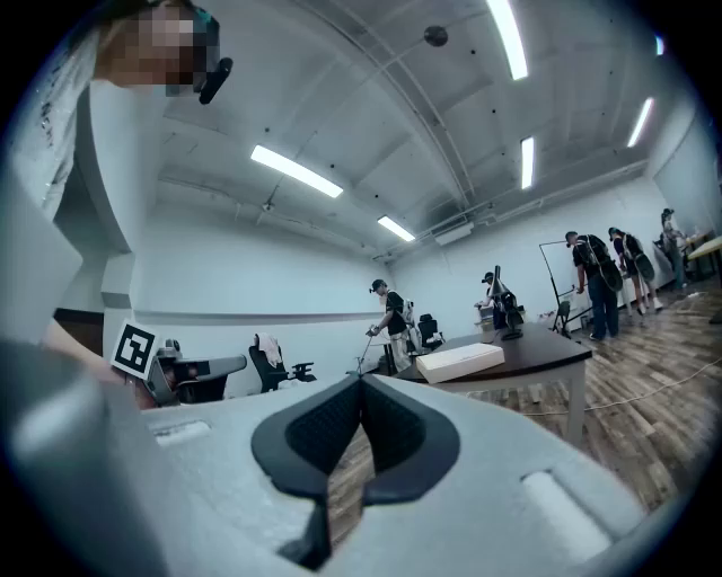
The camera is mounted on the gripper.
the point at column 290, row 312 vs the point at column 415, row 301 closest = The point at column 290, row 312
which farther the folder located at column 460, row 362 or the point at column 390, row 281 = The point at column 390, row 281
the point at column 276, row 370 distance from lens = 1.95 m
